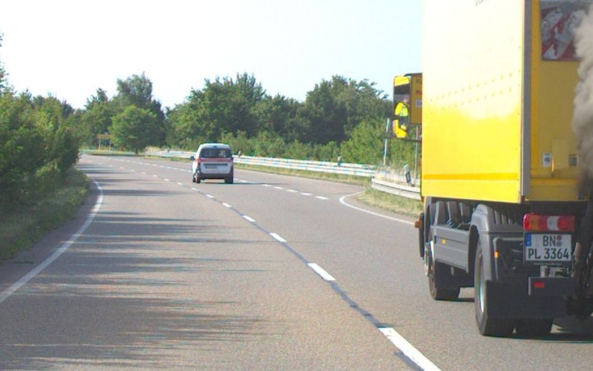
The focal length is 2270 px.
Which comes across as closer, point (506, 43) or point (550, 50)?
point (550, 50)

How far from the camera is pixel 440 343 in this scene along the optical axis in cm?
1857

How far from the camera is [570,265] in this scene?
1524cm

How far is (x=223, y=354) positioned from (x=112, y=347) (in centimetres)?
104

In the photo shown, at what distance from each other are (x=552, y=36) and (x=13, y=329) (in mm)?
6024

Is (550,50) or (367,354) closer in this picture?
(550,50)

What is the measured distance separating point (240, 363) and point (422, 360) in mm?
1381

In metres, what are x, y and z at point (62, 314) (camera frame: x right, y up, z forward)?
(-2.20, -1.20, 21.25)

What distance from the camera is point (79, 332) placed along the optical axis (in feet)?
63.1

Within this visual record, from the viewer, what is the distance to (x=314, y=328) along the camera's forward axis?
65.0ft

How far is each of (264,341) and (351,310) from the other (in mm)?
3882

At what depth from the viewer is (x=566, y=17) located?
15169 millimetres

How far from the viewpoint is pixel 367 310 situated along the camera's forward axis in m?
22.2

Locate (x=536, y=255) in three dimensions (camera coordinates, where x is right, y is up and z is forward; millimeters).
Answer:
(1849, -539, 17549)

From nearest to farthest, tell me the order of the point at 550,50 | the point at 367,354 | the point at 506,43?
the point at 550,50 < the point at 367,354 < the point at 506,43

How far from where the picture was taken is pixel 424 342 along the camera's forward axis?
730 inches

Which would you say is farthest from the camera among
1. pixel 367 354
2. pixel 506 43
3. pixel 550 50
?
pixel 506 43

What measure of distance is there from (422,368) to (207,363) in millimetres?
1581

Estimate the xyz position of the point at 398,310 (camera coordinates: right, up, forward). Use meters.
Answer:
(1.00, -1.22, 22.29)

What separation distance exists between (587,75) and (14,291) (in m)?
10.7

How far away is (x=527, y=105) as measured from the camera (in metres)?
17.5

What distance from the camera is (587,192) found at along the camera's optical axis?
15402 mm
